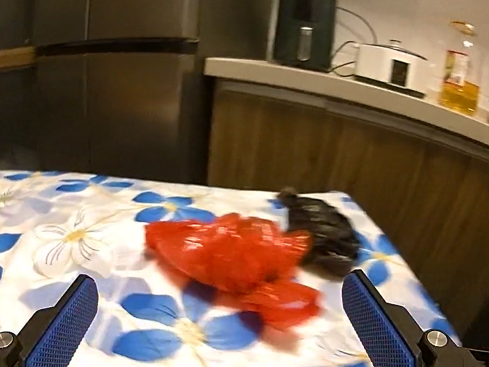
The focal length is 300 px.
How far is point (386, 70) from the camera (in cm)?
79.0
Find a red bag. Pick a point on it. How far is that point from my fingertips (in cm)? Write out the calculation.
Where the fingertips would meet: at (219, 272), depth ≈ 13.1 cm
Red bag: at (247, 259), depth ≈ 19.0 cm
Forward = object depth − fingertip depth = 19.0 − 13.1 = 5.9 cm
Right of the fingertips ≈ 1.7 cm
Down from the fingertips ≈ 0.7 cm
Straight-line distance = √(forward² + right² + down²) = √(5.9² + 1.7² + 0.7²) = 6.2 cm
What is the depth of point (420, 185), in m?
0.675
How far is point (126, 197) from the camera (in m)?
0.346
